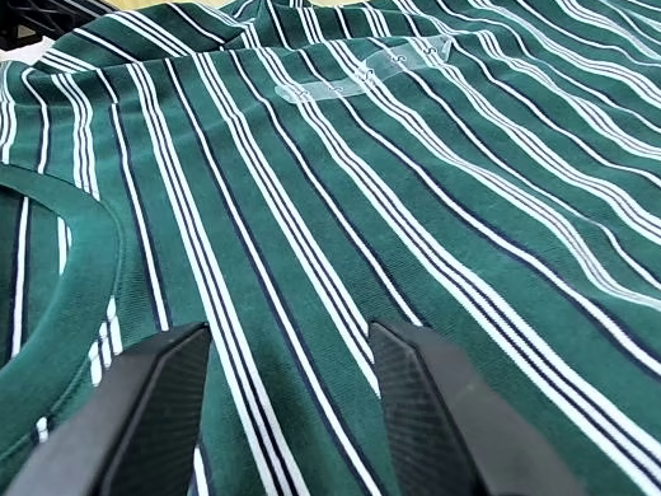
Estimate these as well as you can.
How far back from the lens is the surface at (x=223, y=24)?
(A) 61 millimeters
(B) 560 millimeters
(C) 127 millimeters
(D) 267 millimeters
D
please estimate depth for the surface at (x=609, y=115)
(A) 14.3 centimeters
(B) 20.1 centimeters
B
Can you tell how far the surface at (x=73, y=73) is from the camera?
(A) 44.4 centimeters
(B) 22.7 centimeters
B
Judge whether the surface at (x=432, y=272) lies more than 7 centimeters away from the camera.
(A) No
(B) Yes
B
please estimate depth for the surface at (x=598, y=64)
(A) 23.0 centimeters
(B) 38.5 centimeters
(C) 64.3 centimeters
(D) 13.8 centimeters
A
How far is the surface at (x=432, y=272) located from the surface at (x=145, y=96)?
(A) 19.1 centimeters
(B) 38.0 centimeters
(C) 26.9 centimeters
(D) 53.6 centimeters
A
